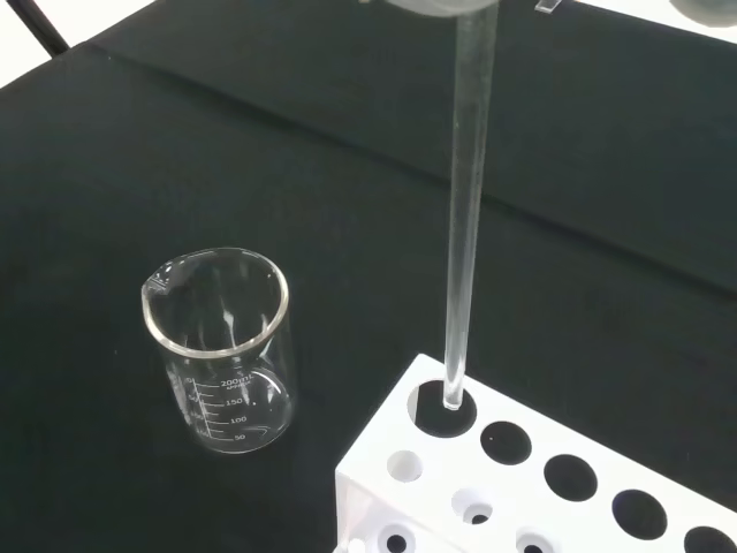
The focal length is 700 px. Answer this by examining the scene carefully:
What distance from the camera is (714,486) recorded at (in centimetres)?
38.6

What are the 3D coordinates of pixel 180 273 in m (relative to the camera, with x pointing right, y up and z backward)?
(-0.099, 0.002, -0.365)

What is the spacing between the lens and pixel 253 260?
36.2cm

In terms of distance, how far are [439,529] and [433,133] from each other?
1.292 ft

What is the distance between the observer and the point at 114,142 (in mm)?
583

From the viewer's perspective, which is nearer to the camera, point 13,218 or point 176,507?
point 176,507

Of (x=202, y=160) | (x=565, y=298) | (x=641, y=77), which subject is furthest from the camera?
(x=641, y=77)

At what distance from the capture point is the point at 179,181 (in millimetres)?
552

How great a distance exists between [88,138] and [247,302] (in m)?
0.293

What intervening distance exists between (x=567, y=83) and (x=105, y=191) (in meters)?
0.416

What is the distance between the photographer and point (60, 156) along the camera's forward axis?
22.43 inches

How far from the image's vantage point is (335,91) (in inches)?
25.16

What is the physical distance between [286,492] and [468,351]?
0.467ft

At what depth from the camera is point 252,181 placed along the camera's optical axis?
553mm

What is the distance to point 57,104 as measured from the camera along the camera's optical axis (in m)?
0.619

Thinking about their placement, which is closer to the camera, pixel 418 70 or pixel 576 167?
pixel 576 167

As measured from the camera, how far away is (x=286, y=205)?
0.534 m

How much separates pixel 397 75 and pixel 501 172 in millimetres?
161

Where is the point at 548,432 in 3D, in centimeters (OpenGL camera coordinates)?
(7.6, -6.7, -30.6)

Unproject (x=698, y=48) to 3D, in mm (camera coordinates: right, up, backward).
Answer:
(321, 225, -698)

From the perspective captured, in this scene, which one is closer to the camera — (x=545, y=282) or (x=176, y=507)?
(x=176, y=507)

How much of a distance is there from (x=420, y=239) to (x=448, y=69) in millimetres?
232

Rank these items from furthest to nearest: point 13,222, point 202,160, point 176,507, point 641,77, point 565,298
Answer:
point 641,77, point 202,160, point 13,222, point 565,298, point 176,507
